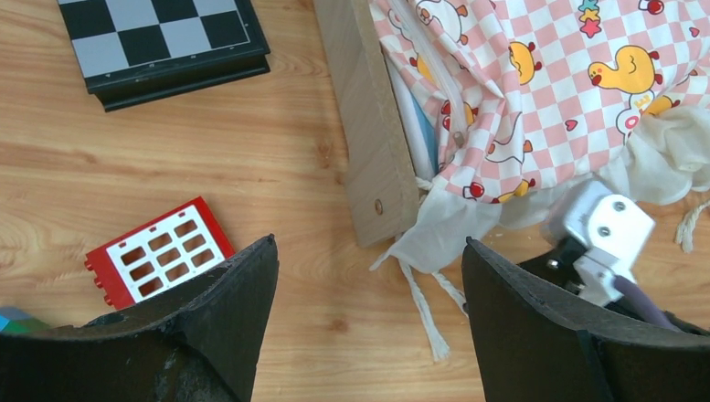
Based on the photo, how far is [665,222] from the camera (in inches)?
18.89

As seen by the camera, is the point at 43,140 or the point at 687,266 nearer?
the point at 43,140

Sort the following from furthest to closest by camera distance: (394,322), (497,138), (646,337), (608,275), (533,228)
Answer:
(533,228), (394,322), (497,138), (608,275), (646,337)

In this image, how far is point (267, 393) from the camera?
1.139ft

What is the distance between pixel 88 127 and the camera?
1.206 ft

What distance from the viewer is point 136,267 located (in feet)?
1.050

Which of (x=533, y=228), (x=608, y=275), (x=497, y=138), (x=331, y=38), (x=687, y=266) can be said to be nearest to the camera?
(x=608, y=275)

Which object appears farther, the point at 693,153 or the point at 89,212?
the point at 89,212

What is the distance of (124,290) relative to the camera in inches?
12.36

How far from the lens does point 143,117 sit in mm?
380

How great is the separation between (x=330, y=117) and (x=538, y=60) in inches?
8.13

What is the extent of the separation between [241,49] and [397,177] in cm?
21.9

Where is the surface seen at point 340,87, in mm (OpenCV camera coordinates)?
(-13, -102, 353)

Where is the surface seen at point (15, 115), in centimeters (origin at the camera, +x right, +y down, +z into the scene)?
(-29.8, -7.5, 35.7)

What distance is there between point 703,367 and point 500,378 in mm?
67

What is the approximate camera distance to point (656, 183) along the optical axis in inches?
13.24

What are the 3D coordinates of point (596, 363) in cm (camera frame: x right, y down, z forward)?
(3.8, 2.6, 6.0)

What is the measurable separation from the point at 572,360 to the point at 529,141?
0.909ft

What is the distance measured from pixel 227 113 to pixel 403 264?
0.756ft

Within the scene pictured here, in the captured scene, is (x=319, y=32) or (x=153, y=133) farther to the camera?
(x=319, y=32)

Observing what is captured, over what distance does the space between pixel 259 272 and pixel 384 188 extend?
0.564ft

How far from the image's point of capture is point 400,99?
323 mm

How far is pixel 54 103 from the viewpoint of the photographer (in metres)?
0.366
